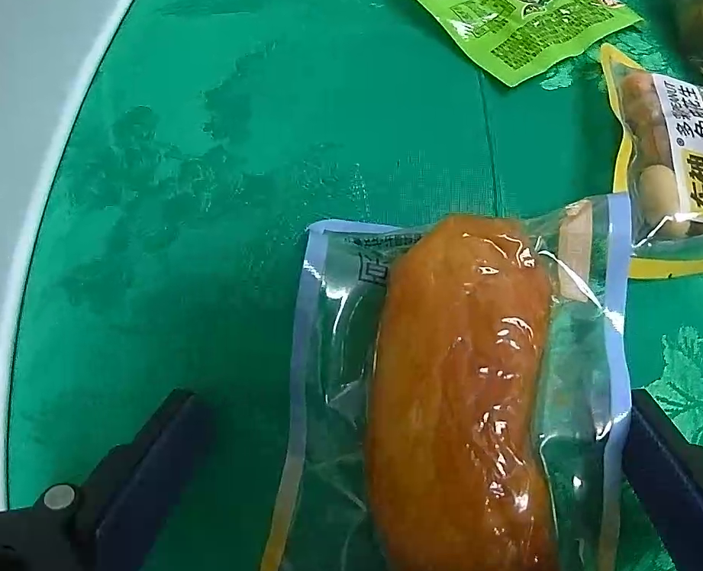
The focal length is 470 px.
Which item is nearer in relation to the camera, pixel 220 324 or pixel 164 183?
pixel 220 324

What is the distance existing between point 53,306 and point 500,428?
138mm

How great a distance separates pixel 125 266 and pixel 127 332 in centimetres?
2.2

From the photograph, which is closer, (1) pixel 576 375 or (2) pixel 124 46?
(1) pixel 576 375

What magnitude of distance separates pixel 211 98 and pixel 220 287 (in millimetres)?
78

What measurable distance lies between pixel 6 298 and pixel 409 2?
19.1 cm

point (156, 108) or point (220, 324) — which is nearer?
point (220, 324)

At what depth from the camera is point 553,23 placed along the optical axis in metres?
0.149

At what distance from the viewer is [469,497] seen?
0.079 meters

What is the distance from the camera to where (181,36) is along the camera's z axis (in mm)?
182

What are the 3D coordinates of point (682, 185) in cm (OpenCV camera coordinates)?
(9.0, -2.7, 10.4)

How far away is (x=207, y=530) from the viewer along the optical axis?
10.7cm

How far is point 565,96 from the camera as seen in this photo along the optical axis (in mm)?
147

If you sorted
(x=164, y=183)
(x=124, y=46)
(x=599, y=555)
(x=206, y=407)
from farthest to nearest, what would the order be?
(x=124, y=46) → (x=164, y=183) → (x=206, y=407) → (x=599, y=555)

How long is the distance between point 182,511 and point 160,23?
205mm

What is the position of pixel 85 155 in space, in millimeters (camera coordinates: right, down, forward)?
(-106, -49, 159)

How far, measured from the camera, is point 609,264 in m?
0.104

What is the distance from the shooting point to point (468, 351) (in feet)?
0.295

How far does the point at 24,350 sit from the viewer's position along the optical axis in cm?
13.0

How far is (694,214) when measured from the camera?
0.336 feet

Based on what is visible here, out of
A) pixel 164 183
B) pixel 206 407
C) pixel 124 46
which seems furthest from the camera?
pixel 124 46

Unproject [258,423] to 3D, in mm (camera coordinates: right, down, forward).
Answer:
(-24, 35, 116)

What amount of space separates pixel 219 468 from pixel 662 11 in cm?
26.2
